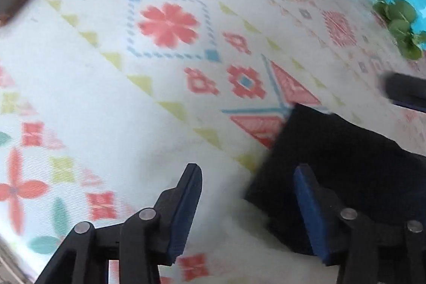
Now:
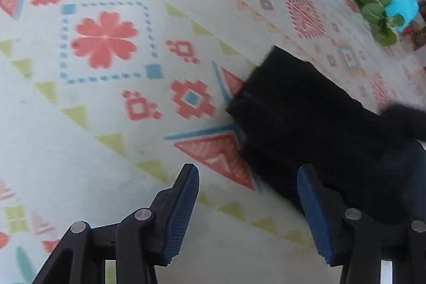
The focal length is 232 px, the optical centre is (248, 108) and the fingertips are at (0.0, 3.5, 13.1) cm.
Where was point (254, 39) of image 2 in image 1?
[296, 41]
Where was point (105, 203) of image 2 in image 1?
[161, 162]
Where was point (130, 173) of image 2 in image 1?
[188, 137]
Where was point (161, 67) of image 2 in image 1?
[219, 53]
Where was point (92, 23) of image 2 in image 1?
[156, 10]
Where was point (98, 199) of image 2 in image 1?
[155, 157]
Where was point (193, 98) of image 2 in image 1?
[247, 82]
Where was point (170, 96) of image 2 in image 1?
[227, 78]
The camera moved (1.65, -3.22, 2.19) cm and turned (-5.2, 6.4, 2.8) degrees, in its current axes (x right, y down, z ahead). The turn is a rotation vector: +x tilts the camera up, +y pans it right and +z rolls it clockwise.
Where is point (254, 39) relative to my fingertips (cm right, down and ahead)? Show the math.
Same point in image 1: (296, 41)
Lens distortion: too large to triangulate
Estimated depth ≈ 23.0 cm
Right of the camera ≈ 0.6 cm
Down from the camera ≈ -7.1 cm
Offset = (right, down, depth) - fingertips = (0.6, -7.1, 23.0) - (0.0, 3.5, 13.1) = (0.6, -10.6, 9.9) cm
Would the fingertips close on that exact spot? no
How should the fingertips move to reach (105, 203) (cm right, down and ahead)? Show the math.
Same point in image 1: (161, 162)
Lens distortion: too large to triangulate
Estimated depth ≈ 11.2 cm
Right of the camera ≈ -8.7 cm
Down from the camera ≈ 5.7 cm
Offset = (right, down, depth) - fingertips = (-8.7, 5.7, 11.2) - (0.0, 3.5, 13.1) = (-8.7, 2.2, -1.9) cm
Would the fingertips close on that exact spot? no
